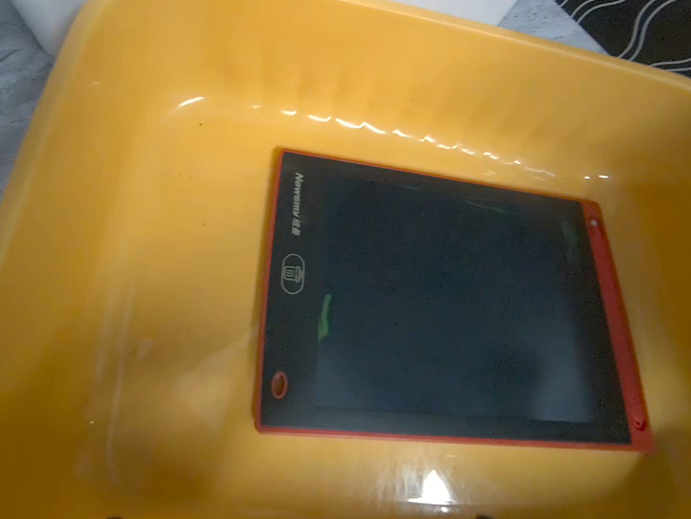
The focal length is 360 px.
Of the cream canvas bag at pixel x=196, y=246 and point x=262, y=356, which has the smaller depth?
no cream canvas bag visible
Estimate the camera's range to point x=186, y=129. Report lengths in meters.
0.174
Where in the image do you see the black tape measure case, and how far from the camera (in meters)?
can't see any black tape measure case
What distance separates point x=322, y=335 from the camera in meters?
0.170
